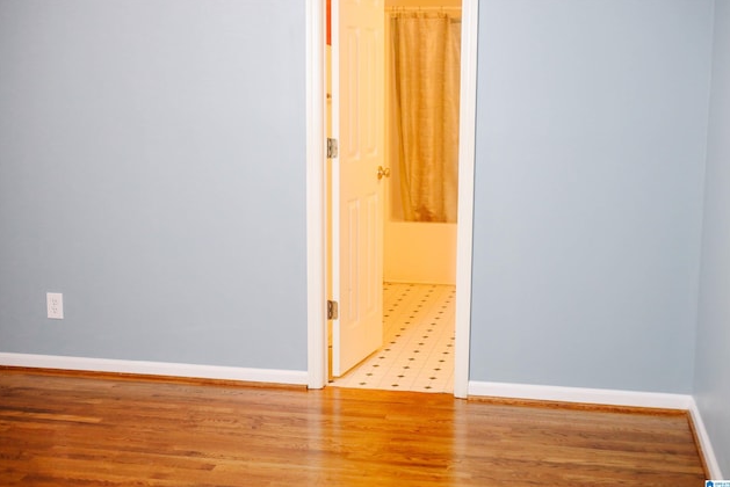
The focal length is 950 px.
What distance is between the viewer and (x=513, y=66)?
12.8ft

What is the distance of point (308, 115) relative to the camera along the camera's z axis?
409 cm

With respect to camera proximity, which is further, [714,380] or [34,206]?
[34,206]

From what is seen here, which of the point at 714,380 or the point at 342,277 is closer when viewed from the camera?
the point at 714,380

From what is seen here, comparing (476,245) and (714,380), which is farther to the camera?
(476,245)

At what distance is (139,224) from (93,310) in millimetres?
476

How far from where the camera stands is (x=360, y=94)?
4.41m

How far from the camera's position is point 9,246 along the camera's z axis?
448 cm

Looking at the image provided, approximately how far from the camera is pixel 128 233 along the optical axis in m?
4.35

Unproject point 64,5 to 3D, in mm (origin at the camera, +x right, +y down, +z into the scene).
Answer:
(-1348, -1069, 4256)

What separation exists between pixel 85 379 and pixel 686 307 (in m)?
2.69

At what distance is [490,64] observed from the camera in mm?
3915

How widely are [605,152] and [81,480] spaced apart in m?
2.37

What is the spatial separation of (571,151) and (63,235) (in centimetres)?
234

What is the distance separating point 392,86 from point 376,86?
1.85m

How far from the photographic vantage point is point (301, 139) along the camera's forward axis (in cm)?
411

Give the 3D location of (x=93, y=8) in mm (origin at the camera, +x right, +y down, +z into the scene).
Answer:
(-1210, -1047, 4229)

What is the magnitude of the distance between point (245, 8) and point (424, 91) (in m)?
2.49

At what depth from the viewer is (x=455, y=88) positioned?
6.35 meters

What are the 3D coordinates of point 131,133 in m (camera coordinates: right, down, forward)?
(-1.05, -0.49, 4.28)

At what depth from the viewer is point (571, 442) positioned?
362 centimetres
